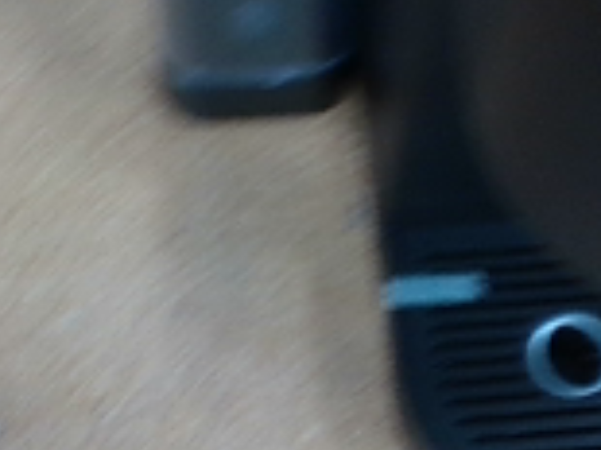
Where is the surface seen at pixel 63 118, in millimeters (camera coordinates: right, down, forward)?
(-94, -42, 468)

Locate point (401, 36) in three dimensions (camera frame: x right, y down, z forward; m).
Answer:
(0.029, -0.054, 0.339)

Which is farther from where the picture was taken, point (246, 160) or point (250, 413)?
point (246, 160)

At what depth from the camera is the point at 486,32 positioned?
0.226 m

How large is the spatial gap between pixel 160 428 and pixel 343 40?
0.155 metres

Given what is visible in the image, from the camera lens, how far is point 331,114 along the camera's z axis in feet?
1.537

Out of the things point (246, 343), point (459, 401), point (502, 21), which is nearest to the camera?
point (502, 21)

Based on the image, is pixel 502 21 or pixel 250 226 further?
pixel 250 226

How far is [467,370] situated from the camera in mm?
394

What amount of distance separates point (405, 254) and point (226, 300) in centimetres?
7.0

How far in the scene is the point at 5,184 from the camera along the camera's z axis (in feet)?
1.494

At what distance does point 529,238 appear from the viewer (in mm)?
414

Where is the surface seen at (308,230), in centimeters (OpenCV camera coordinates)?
(0.3, 0.2, 44.7)

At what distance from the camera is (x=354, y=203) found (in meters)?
0.452

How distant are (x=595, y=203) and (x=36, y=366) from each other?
0.875 ft

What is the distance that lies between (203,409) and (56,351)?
0.191ft

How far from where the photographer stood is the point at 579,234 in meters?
0.218

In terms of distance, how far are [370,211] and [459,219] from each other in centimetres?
5.0

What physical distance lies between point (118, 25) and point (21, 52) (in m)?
0.041

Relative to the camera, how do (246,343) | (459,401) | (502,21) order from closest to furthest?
(502,21) < (459,401) < (246,343)

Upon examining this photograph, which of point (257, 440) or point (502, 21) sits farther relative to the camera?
point (257, 440)

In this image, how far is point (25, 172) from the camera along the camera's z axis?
18.01 inches

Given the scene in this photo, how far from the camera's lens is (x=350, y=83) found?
0.465 meters
